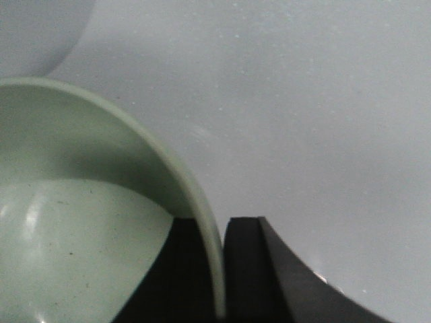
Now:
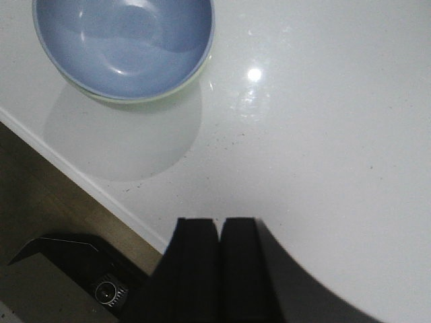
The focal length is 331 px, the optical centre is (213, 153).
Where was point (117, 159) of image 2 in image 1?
out of view
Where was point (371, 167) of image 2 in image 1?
out of view
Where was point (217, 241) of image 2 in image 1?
on the gripper
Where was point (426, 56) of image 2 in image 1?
out of view
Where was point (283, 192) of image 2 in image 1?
out of view
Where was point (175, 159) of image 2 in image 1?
out of view
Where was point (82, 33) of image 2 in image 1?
out of view
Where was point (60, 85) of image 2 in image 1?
out of view
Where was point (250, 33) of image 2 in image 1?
[297, 101]
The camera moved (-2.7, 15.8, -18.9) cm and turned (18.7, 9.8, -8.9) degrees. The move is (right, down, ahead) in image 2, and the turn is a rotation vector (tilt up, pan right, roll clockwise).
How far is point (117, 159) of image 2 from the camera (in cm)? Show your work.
Match in image 1: out of view, so can't triangulate
Depth by eye ≈ 30.1 cm
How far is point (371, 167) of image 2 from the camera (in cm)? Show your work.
Match in image 1: out of view, so can't triangulate
Depth by eye ≈ 30.8 cm
